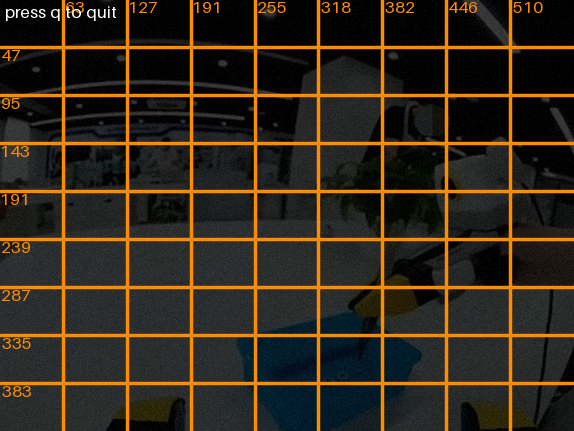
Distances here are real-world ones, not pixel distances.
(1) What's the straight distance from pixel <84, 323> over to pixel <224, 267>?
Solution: 34.7 cm
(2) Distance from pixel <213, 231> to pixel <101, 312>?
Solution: 59.5 cm
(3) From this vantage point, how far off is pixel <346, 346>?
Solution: 34.2 cm
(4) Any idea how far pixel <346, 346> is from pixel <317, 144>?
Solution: 320.4 cm
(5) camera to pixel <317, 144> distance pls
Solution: 336.6 cm
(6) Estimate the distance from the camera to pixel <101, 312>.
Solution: 38.1 cm
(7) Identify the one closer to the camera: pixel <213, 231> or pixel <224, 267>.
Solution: pixel <224, 267>
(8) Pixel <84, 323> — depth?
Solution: 34.2 cm
